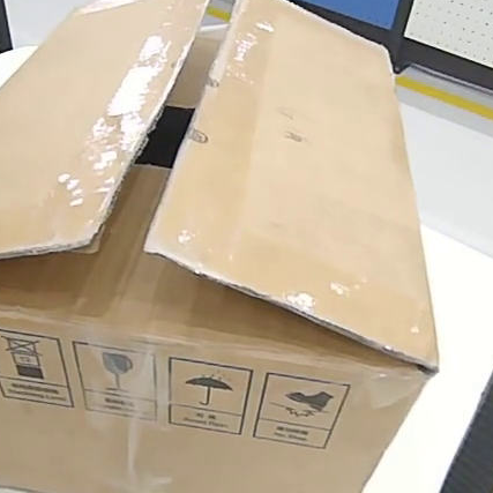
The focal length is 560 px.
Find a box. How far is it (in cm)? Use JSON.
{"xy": [179, 216], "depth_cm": 21.2}
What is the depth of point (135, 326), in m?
0.22
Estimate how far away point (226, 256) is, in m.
0.21
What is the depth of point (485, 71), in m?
2.25
